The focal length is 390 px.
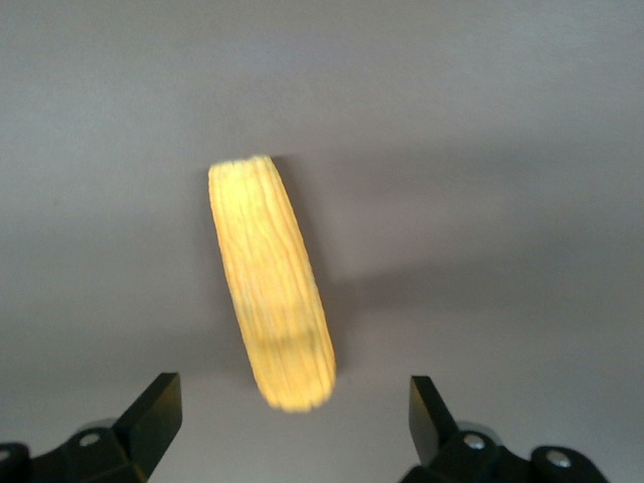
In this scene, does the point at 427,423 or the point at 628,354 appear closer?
the point at 427,423

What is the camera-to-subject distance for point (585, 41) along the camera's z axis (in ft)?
0.729

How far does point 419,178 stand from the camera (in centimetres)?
24.1

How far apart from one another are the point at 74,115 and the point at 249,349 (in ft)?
0.561

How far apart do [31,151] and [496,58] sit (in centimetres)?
28.0

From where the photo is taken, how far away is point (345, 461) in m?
0.297

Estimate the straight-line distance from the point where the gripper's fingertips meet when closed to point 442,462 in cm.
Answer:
7.9

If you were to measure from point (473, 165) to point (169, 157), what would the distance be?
0.185 metres

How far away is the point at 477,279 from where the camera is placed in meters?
0.260

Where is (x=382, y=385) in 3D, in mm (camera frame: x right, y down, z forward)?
(42, 103, 280)

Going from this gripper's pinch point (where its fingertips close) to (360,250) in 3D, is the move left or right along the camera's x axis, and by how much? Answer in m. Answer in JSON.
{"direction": "right", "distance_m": 0.034}

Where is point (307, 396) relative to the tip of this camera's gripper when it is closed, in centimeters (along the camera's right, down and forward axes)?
(0.0, 3.3, 7.0)

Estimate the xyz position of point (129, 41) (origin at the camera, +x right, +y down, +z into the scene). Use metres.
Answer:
(-0.109, -0.113, 0.216)

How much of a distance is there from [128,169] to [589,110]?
281 millimetres

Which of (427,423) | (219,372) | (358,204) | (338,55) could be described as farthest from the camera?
(219,372)

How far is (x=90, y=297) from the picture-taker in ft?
0.841

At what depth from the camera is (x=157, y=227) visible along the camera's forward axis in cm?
24.5

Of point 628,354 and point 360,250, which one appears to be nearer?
point 360,250

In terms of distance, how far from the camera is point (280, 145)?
23.4 centimetres

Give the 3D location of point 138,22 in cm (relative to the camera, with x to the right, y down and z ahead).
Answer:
(-10.3, -12.2, 21.4)

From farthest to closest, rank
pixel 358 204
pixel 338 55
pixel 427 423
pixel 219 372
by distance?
pixel 219 372 → pixel 358 204 → pixel 338 55 → pixel 427 423

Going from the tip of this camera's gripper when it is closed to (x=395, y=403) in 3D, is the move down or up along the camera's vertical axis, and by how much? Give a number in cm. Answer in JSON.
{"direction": "down", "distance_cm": 5.8}

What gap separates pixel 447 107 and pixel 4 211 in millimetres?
279

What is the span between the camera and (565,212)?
0.249 meters

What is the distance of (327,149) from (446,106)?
2.94 inches

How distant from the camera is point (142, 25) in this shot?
214 millimetres
